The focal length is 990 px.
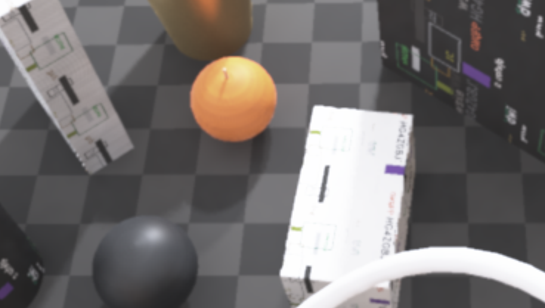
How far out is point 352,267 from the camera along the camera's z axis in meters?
0.585

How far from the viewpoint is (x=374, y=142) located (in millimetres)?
625

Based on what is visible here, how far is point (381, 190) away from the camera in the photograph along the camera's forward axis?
60.8 cm

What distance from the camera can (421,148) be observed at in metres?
0.703

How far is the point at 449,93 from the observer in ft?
2.304

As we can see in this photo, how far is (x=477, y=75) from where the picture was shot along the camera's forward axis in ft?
2.153

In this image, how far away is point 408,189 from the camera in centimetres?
65.0

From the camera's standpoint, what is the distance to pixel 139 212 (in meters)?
0.710
